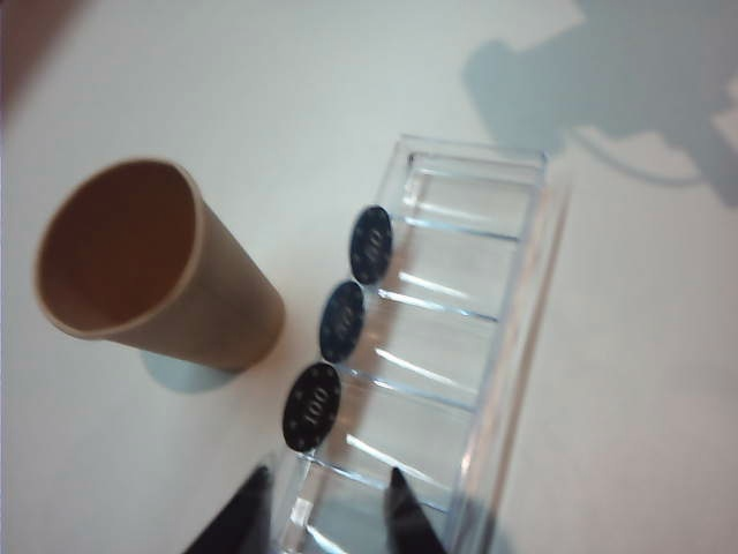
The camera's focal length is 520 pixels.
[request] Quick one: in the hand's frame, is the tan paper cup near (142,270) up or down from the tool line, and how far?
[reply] Down: 0.031 metres.
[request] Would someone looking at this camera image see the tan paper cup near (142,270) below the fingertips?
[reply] No.
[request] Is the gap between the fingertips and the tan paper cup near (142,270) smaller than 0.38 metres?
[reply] Yes.
